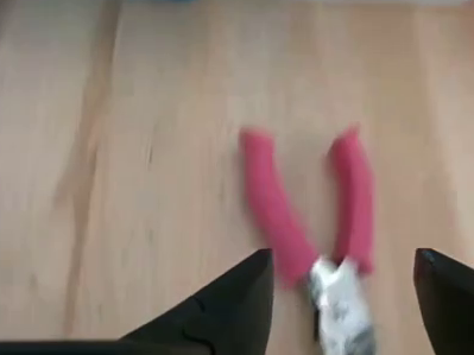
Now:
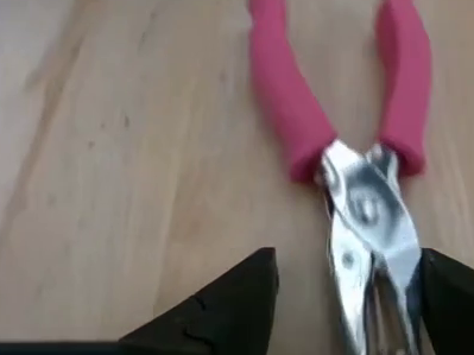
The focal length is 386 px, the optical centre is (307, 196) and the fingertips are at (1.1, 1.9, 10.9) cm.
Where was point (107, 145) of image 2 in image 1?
[138, 256]
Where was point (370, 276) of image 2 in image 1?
[345, 351]
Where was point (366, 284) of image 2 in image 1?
out of view
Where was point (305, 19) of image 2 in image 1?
[279, 143]
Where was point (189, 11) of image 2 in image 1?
[186, 132]
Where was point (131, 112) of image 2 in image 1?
[153, 225]
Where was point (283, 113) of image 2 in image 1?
[275, 236]
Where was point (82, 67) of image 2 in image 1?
[102, 179]
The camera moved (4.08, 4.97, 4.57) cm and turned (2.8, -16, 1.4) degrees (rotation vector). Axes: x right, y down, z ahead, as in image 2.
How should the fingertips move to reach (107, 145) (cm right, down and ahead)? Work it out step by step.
Match in image 1: (138, 256)
Lens distortion: small
With the camera's turn undone = (138, 256) rotated by (-2.8, 16, -1.4) degrees = (256, 273)
Disparity in x = 256 - 107 = 149 px
Pixels from centre = 256 - 307 = -51 px
Depth = (focal length * move right - pixels from centre * move ahead) / disparity = (386 * 4.08 - (-51) * 4.57) / 149 = (1574.88 - (-233.07)) / 149 = 1807.95 / 149 = 12.1 cm
Right of the camera = (x - centre x) * depth / focal length = (107 - 307) * 12.1 / 386 = -6.3 cm
Down from the camera = (y - centre y) * depth / focal length = (145 - 196) * 12.1 / 386 = -1.6 cm
From the fingertips = (right, down, depth) - fingertips = (-6.3, -1.6, 12.1) - (1.1, 1.9, 10.9) = (-7.4, -3.5, 1.2) cm
Between the fingers? no
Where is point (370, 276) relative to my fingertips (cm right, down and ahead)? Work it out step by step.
Match in image 1: (345, 351)
Lens distortion: small
With the camera's turn undone = (345, 351) rotated by (-2.8, 16, -1.4) degrees = (467, 383)
Disparity in y = 383 - 276 = 107 px
Pixels from centre = 383 - 196 = 187 px
Depth = (focal length * move down - pixels from centre * move ahead) / disparity = (386 * 4.97 - 187 * 4.57) / 107 = (1918.42 - 854.59) / 107 = 1063.83 / 107 = 9.9 cm
Right of the camera = (x - centre x) * depth / focal length = (370 - 307) * 9.9 / 386 = 1.6 cm
Down from the camera = (y - centre y) * depth / focal length = (276 - 196) * 9.9 / 386 = 2.1 cm
From the fingertips = (right, down, depth) - fingertips = (1.6, 2.1, 9.9) - (1.1, 1.9, 10.9) = (0.5, 0.2, -1.0) cm
Between the fingers? yes
